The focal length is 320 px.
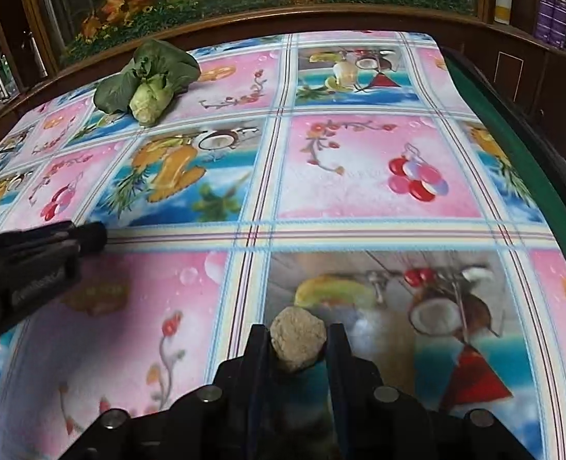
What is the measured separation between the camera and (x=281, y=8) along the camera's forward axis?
926mm

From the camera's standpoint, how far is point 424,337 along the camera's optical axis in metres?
0.12

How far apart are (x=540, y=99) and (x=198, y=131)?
1.23m

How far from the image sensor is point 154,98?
28.6 centimetres

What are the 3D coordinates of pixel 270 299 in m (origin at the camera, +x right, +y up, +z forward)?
(-0.006, -0.032, 0.145)

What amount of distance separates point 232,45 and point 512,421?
467 mm

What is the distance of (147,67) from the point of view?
291 mm

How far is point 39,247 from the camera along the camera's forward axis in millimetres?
115

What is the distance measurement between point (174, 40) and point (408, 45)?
3.189 ft

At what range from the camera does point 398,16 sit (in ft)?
2.80

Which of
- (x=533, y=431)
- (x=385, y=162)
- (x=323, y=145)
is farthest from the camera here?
(x=323, y=145)

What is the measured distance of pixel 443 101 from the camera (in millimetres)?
270

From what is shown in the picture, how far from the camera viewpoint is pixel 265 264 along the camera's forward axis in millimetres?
159

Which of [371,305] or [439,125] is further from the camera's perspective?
[439,125]

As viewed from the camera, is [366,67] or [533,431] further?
[366,67]

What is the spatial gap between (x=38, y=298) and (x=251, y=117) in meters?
0.23

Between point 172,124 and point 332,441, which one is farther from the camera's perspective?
point 172,124

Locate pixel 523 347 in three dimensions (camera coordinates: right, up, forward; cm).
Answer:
(10.9, -5.1, 10.6)

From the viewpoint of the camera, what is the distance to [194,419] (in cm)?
6.0

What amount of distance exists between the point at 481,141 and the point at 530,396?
0.660ft

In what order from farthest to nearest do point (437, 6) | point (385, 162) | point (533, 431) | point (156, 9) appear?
point (156, 9)
point (437, 6)
point (385, 162)
point (533, 431)

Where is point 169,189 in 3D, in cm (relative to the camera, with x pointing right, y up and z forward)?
(-8.0, 2.9, 21.4)

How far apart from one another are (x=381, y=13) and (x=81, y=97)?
942 millimetres
